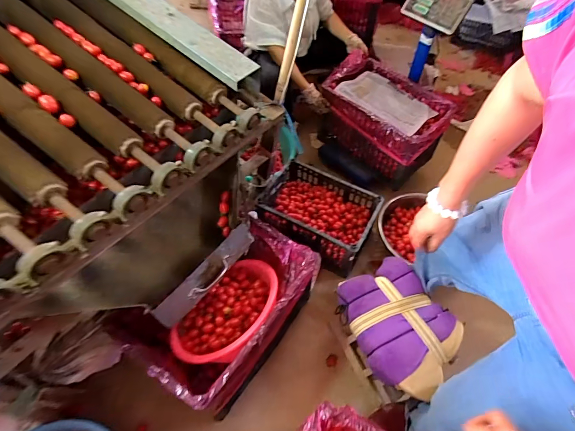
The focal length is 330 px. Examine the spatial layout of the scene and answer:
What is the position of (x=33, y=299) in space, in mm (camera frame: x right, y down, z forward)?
(-448, 150, 641)

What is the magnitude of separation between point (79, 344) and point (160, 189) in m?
0.523

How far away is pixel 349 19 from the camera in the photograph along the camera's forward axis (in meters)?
1.753

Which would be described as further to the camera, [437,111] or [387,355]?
[437,111]

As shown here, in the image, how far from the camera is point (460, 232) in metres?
0.667

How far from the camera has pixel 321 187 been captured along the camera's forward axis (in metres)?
1.405

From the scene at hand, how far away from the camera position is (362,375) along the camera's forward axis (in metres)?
1.056

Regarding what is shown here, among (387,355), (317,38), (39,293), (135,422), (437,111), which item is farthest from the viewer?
(317,38)

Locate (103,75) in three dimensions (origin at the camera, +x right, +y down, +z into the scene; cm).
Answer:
(-45.5, -35.0, 87.9)

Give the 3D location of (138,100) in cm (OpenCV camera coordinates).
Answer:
(-36.4, -28.6, 86.3)

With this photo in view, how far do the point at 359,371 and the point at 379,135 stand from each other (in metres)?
0.901

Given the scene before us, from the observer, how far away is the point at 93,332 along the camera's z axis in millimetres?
963

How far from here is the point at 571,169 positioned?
0.223 m

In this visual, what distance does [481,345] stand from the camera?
3.775ft

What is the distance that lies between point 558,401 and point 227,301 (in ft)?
2.824

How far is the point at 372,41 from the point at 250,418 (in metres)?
2.042

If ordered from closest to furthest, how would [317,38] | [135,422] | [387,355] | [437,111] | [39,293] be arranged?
[39,293]
[387,355]
[135,422]
[437,111]
[317,38]

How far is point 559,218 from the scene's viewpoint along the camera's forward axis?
239 millimetres

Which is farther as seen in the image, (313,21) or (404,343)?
(313,21)

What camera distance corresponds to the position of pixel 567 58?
21.7 centimetres

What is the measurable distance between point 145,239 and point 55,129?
313mm

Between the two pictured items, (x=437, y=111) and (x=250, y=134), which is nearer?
(x=250, y=134)

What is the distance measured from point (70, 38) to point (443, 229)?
1056 mm
